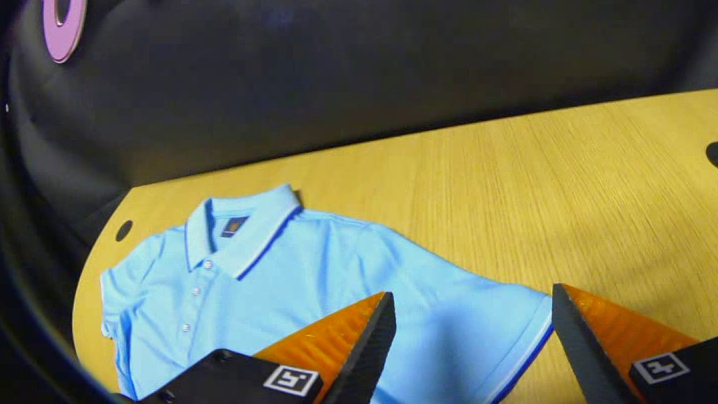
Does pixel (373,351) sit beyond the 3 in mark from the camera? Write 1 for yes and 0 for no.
1
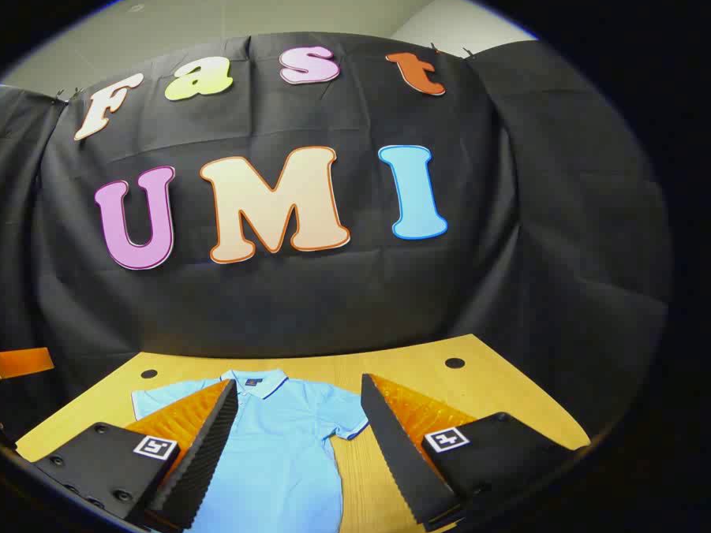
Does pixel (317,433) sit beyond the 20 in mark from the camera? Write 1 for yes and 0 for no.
0
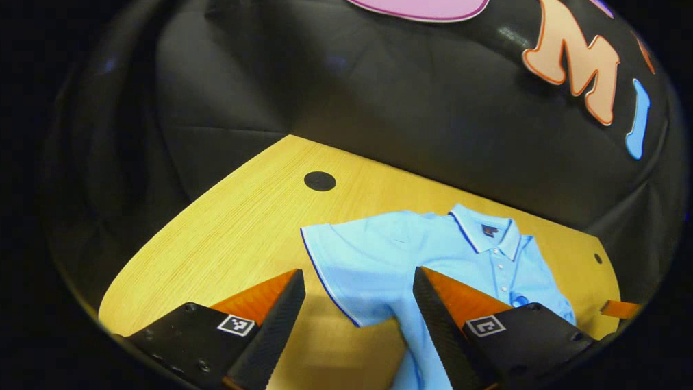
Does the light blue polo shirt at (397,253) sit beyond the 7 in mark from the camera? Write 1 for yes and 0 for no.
1
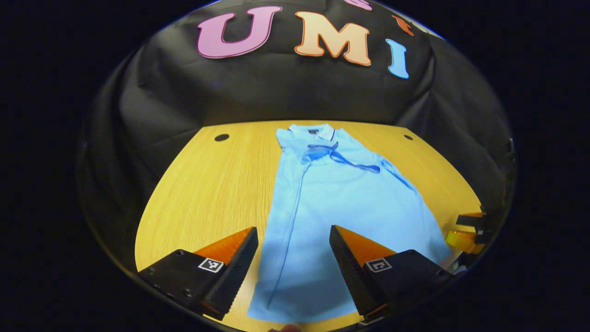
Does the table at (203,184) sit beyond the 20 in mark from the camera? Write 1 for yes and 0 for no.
0
